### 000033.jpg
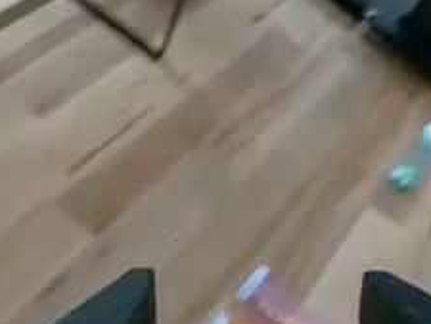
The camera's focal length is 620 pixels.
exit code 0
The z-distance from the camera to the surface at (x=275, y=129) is 0.51 meters.
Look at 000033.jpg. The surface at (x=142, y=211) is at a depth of 0.42 meters.
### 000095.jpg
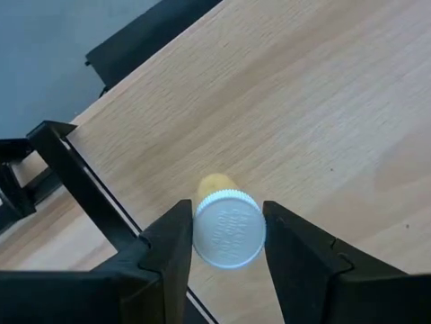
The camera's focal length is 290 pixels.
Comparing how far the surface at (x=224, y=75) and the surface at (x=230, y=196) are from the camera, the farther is the surface at (x=224, y=75).
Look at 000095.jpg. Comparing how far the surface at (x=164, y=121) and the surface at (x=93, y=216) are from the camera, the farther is the surface at (x=164, y=121).
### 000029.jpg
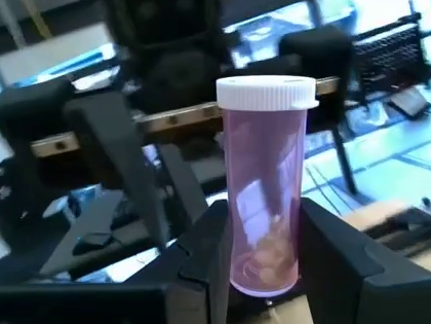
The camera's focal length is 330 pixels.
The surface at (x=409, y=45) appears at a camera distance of 1.96 meters.
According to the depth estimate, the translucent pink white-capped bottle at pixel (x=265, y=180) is 0.09 meters from the camera.
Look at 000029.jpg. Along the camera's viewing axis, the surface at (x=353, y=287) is 0.06 meters out.
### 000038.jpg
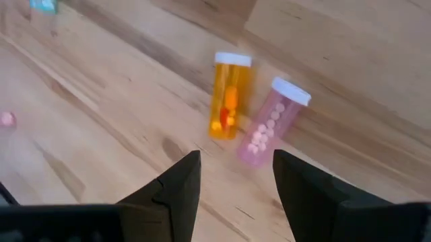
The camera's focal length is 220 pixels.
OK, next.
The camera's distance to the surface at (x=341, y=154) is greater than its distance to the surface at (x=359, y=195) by 0.09 meters.
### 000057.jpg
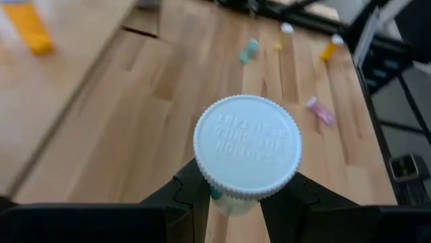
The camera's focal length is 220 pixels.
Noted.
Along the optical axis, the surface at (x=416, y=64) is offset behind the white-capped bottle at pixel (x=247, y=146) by 0.61 meters.
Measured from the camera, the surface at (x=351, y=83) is 0.55 meters away.
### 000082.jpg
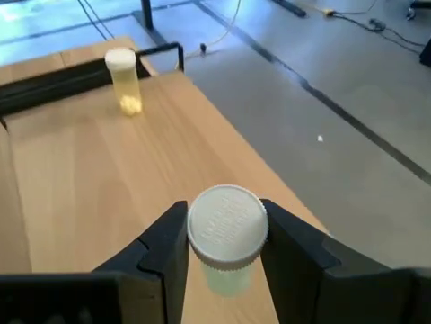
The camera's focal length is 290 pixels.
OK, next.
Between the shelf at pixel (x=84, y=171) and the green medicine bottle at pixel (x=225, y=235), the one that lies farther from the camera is the shelf.
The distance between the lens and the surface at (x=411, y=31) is 2.56 meters.
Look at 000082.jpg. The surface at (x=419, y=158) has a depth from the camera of 1.64 meters.
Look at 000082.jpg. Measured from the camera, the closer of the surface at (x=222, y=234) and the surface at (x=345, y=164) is the surface at (x=222, y=234).
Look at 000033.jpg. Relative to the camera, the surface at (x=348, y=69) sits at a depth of 0.59 meters.
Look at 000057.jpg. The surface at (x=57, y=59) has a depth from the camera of 0.22 meters.
